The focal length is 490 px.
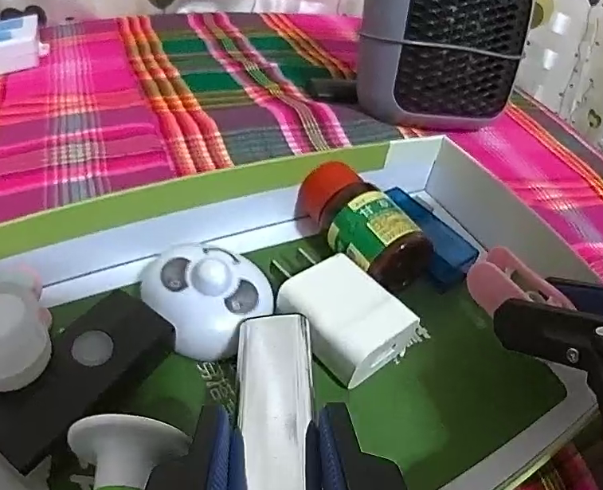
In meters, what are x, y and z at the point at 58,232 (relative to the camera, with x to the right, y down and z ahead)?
(-0.085, -0.006, 0.158)

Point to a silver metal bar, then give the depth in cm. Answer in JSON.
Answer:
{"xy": [274, 389], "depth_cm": 12.7}

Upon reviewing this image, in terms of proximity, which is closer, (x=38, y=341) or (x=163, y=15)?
(x=38, y=341)

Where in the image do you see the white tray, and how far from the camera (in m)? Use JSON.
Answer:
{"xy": [477, 174], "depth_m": 0.225}

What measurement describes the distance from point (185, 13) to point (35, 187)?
0.31 meters

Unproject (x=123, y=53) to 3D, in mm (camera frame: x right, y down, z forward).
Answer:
(-138, -154, 351)

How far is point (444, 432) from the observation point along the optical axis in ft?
0.50

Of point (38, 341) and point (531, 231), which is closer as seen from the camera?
point (38, 341)

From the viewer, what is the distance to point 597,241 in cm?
26.3

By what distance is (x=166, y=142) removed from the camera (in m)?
0.26

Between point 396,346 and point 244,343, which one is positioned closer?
point 244,343

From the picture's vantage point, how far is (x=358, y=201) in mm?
189

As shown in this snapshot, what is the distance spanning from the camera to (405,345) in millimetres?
174

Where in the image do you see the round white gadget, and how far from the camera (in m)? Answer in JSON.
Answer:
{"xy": [208, 297], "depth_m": 0.153}

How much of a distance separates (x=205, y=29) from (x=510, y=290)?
363 millimetres

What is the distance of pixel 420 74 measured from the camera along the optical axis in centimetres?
28.0

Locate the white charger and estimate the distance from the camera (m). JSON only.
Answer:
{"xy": [350, 317], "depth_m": 0.157}

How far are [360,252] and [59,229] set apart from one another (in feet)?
0.36

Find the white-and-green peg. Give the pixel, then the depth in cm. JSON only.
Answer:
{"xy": [119, 452], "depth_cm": 10.4}

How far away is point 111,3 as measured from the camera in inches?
16.11

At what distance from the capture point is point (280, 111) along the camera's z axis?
0.29 metres

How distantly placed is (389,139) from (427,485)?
20.8cm
